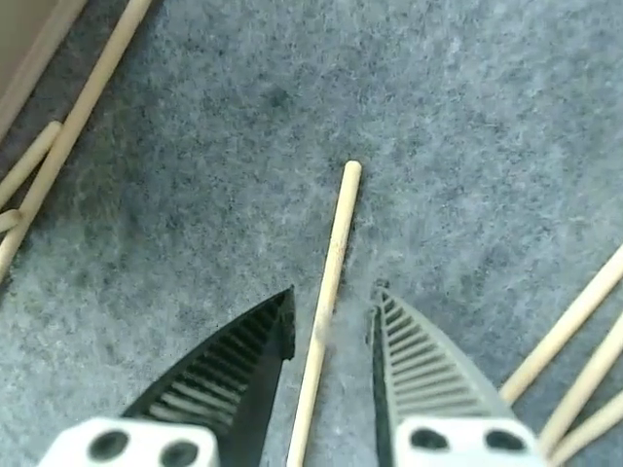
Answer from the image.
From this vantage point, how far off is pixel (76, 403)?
6.8 inches.
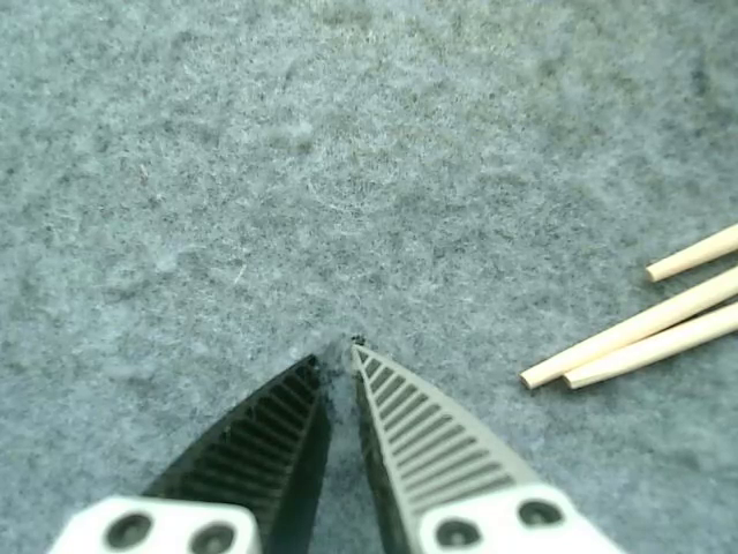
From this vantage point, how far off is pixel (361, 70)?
5.5 inches.
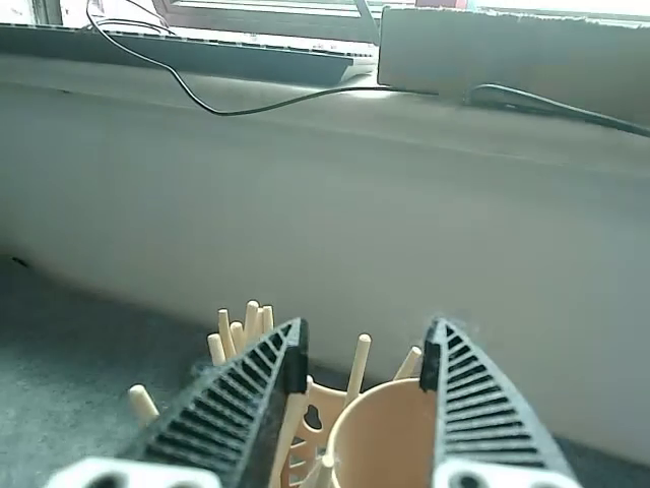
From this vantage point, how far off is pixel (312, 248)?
16.7 inches.
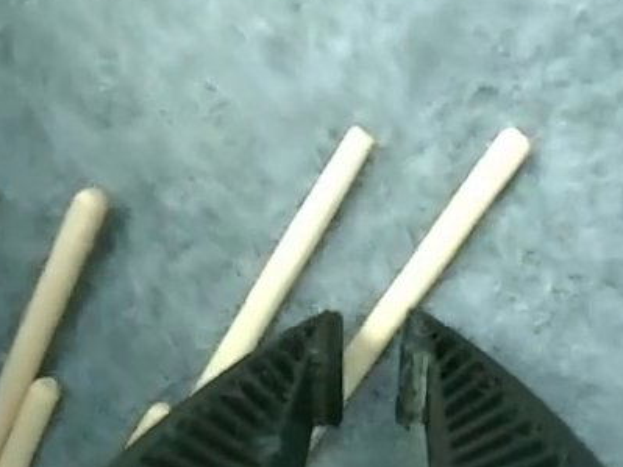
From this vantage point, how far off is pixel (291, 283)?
5.0 inches.
